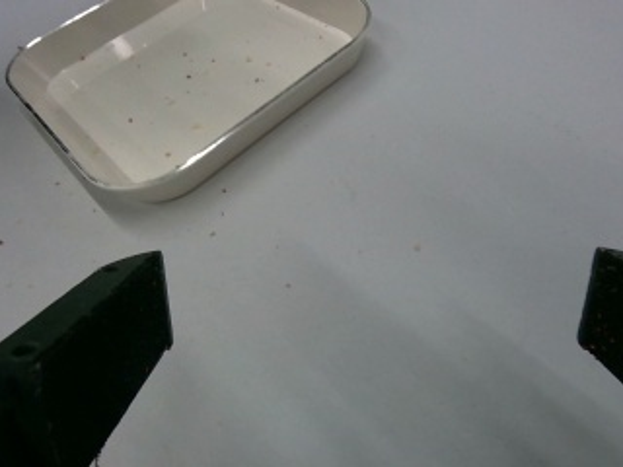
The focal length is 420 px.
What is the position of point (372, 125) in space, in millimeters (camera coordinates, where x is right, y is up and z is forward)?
(27, 47, 183)

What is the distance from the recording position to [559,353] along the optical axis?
119 mm

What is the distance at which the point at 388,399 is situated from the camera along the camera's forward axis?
12.2cm

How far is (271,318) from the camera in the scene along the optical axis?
0.468 feet

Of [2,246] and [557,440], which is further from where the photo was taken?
[2,246]

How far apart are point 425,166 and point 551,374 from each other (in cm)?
8.6

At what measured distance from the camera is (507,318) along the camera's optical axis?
0.419ft

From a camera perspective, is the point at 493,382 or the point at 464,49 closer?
the point at 493,382

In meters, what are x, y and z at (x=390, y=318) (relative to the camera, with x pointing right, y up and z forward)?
(0.025, -0.027, 0.135)

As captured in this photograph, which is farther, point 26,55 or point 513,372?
point 26,55

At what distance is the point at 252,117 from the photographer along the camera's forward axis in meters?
0.172

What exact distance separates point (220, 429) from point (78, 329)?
7.5cm

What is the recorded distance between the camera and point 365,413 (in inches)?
4.76

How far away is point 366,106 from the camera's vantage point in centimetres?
19.0

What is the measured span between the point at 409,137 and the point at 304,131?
46 millimetres

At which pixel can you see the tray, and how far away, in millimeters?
[156, 179], 163 millimeters

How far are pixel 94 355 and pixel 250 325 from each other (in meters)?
0.076

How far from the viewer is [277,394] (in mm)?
129
